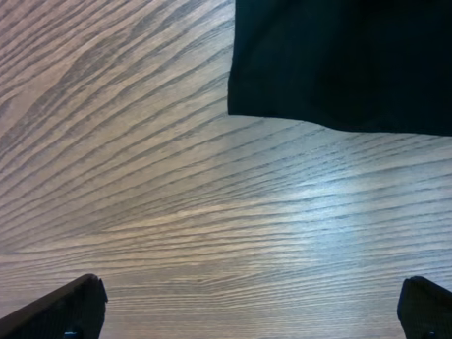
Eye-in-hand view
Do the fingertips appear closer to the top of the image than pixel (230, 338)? yes
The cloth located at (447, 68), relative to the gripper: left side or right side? right
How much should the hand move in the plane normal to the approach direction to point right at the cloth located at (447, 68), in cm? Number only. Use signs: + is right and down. [8.3, -5.7]
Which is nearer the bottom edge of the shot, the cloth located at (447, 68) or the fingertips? the fingertips
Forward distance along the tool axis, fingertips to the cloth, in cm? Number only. 7.0
